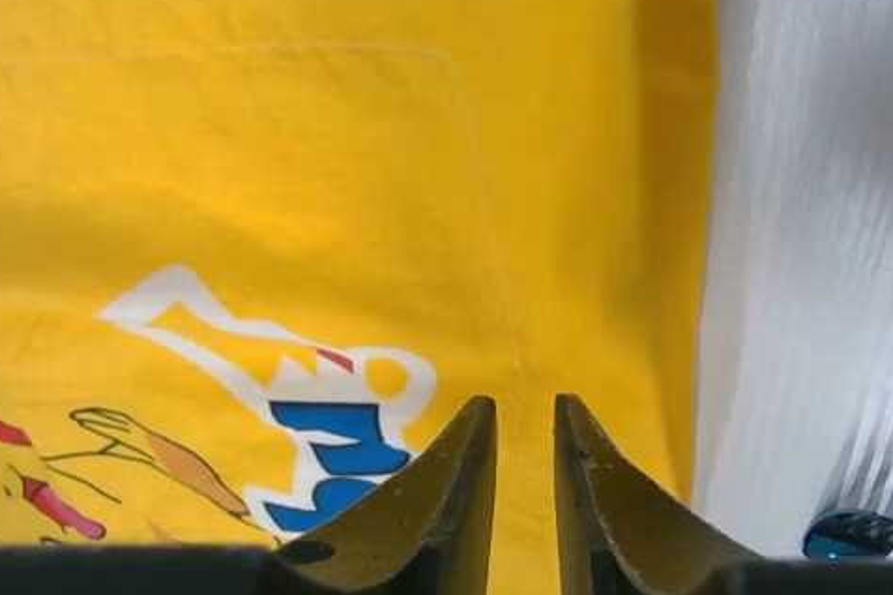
[INFO] the yellow cloth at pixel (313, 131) approach depth from the fingertips: 6.4 centimeters
[INFO] the yellow cloth left-right relation to gripper: left
